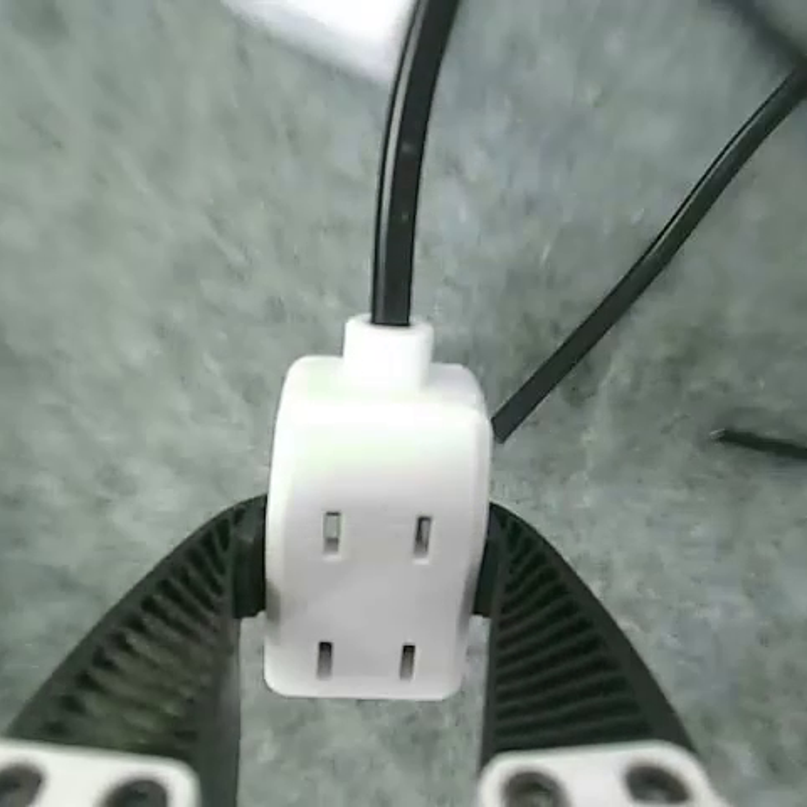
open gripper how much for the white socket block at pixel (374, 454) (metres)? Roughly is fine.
0.03m
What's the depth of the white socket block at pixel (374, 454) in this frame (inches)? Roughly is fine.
4in
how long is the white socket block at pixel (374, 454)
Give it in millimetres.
59mm
